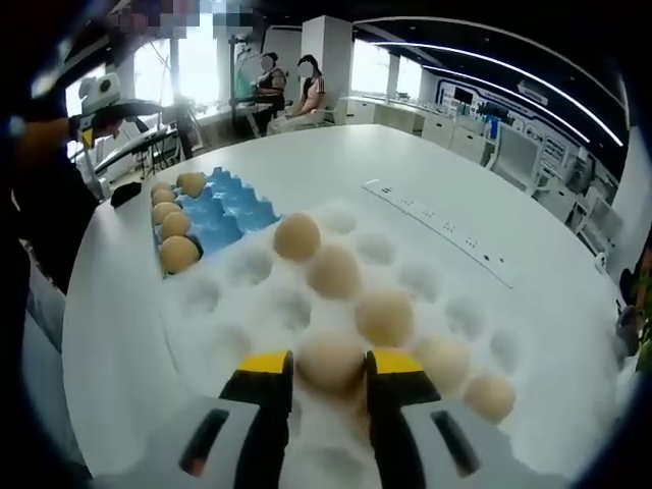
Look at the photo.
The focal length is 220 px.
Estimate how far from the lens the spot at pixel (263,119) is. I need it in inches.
71.0 inches
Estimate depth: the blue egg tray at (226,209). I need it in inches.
9.2 inches
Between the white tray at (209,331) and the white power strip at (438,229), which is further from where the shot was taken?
the white power strip
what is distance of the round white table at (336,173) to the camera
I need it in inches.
15.3 inches
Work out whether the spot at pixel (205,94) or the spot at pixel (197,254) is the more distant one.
the spot at pixel (205,94)
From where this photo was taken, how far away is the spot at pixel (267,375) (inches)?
3.0 inches
